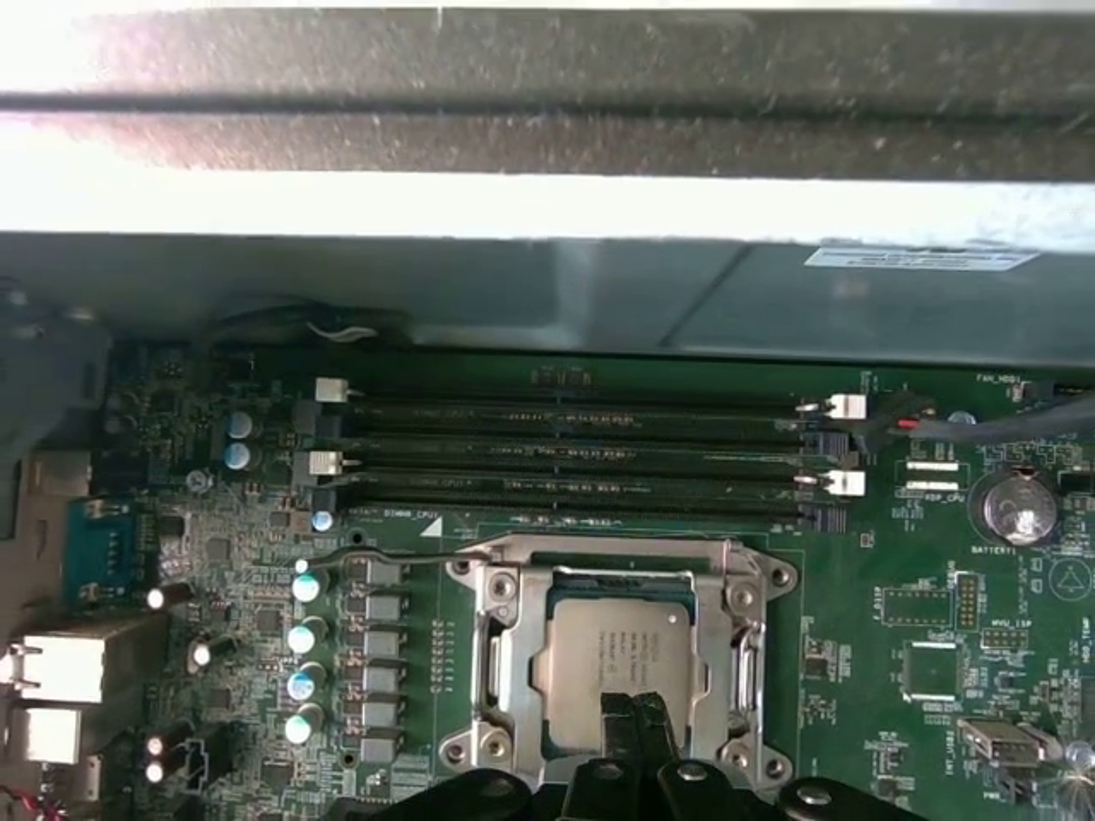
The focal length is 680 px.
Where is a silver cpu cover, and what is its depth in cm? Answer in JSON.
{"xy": [575, 628], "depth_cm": 19.2}
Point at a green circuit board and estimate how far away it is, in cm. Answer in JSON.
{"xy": [917, 625], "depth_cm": 19.7}
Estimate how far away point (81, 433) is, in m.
0.191
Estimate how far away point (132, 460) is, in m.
0.201
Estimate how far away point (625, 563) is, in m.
0.199
